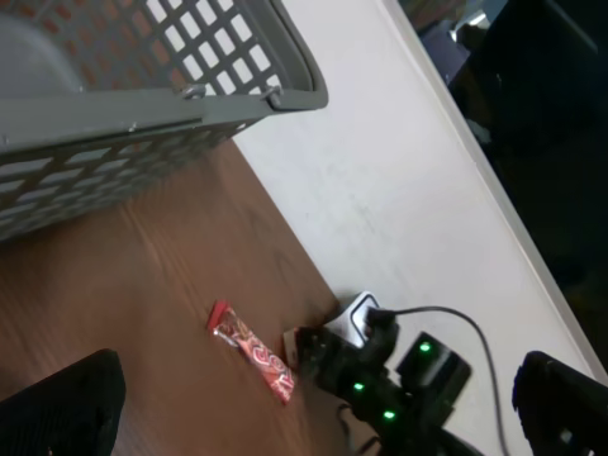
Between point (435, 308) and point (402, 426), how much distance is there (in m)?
0.408

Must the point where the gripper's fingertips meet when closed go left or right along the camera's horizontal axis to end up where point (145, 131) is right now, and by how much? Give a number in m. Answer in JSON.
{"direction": "left", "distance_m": 0.064}

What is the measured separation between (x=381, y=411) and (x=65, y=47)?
53.7 centimetres

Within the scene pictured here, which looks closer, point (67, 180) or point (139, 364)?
point (67, 180)

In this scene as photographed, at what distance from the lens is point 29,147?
0.117m

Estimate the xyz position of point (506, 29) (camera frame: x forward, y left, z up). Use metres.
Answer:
(0.670, -0.337, 0.331)

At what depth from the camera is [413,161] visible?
724mm

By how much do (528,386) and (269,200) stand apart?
2.376 ft

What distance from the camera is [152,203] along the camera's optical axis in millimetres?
538

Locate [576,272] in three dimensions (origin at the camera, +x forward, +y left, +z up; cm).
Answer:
(74.9, -51.2, -8.4)

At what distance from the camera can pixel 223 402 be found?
482mm

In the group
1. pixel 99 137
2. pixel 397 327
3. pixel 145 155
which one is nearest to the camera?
pixel 99 137

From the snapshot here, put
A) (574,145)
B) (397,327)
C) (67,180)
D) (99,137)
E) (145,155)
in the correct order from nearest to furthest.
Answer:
(99,137)
(67,180)
(145,155)
(397,327)
(574,145)

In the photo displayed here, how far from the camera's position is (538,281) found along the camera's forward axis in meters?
0.728

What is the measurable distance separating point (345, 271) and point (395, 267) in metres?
0.101

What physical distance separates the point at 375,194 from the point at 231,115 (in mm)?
557

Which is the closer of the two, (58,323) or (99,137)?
(99,137)

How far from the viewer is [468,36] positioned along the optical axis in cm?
68.6

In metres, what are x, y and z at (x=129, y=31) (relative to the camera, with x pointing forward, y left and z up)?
(0.446, 0.187, 0.212)

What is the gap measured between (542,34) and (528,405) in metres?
0.755

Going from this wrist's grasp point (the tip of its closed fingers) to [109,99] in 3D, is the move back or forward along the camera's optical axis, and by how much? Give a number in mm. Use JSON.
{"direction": "forward", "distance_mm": 50}

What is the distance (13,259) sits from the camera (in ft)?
1.207

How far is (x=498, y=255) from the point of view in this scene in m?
0.733

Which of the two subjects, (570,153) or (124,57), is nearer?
(124,57)

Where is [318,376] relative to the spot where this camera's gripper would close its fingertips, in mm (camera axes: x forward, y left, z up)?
(424, -17, -155)

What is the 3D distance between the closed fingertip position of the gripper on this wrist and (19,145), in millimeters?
98

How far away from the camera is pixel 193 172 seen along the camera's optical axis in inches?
25.19
